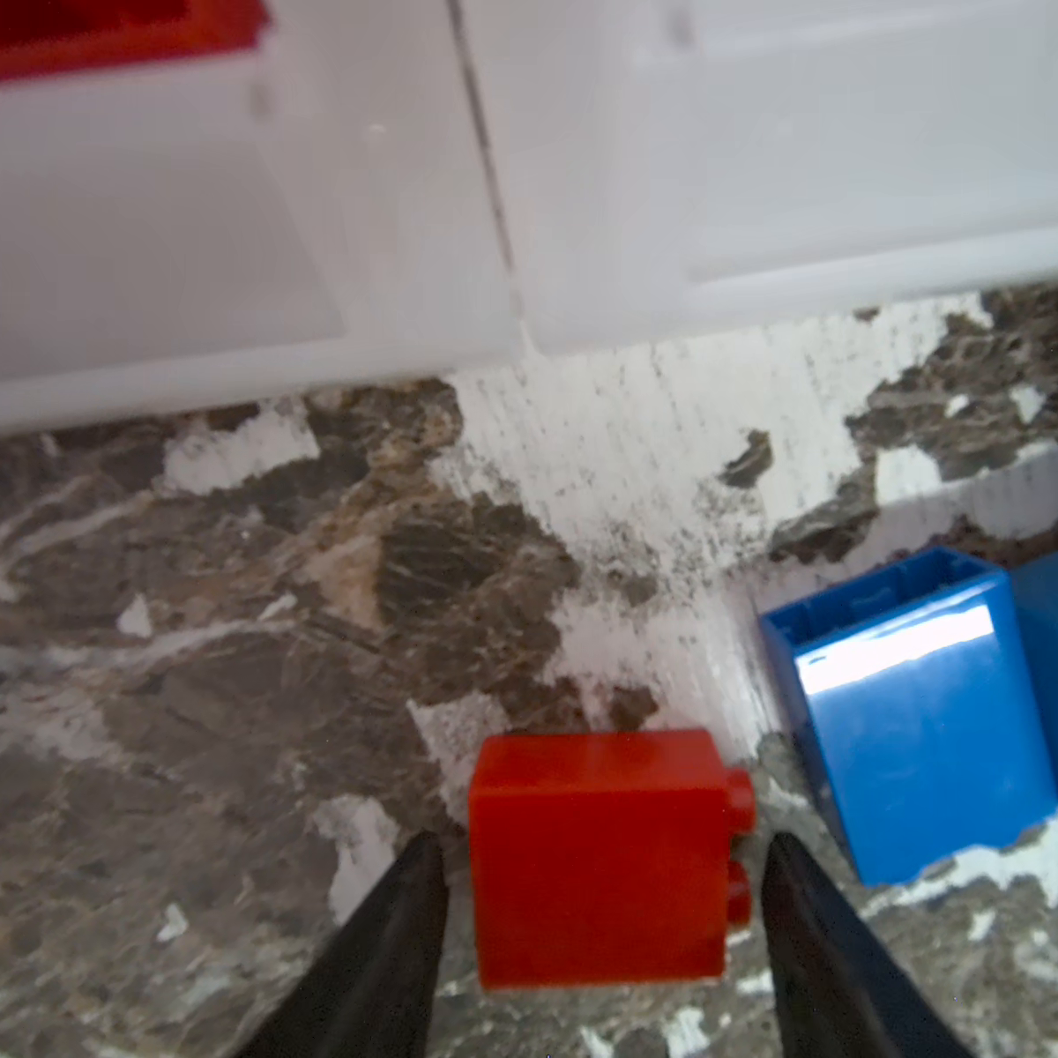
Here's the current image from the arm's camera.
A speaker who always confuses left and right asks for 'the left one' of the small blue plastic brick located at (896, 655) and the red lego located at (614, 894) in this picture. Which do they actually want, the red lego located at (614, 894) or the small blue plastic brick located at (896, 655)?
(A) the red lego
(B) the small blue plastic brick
B
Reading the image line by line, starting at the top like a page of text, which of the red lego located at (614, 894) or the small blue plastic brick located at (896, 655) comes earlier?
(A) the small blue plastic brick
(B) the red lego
A
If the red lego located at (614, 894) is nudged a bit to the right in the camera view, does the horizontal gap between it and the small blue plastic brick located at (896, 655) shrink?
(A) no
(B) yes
B
